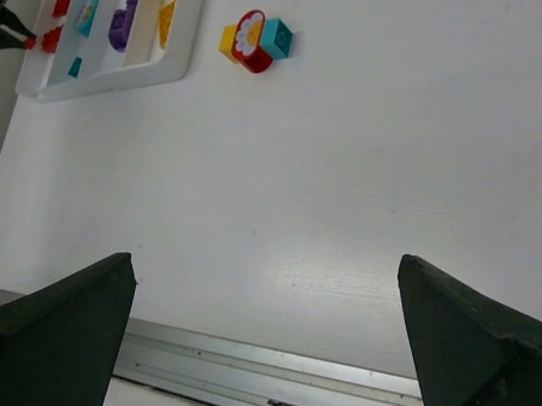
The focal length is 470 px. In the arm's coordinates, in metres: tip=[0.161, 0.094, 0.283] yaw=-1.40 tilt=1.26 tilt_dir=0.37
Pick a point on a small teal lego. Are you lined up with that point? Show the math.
Small teal lego: at (276, 34)
Going straight down, the gripper lands at: (457, 328)
Offset right in the picture: about -0.146 m
Offset up in the picture: about 0.308 m
Picture right, in the arm's axes = (cos(yaw), sin(yaw)) = (cos(-1.40), sin(-1.40)) = (0.170, -0.985)
Picture up, in the arm's axes = (-sin(yaw), cos(yaw)) = (0.985, 0.170)
Move = offset right * picture right + offset up * picture up = -0.146 * (0.170, -0.985) + 0.308 * (0.985, 0.170) = (0.279, 0.196) m
Goal = tip + move = (0.161, 0.094) + (0.279, 0.196) = (0.440, 0.290) m
Distance to move = sqrt(0.279^2 + 0.196^2) = 0.341 m
Lined up (within 0.02 m)? 0.341 >= 0.02, so no
